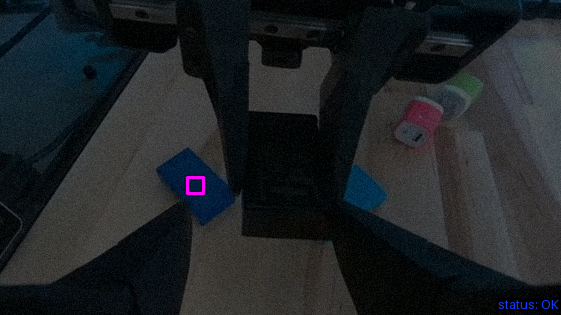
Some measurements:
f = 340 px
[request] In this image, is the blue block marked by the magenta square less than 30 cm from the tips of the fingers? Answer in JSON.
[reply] {"result": true}
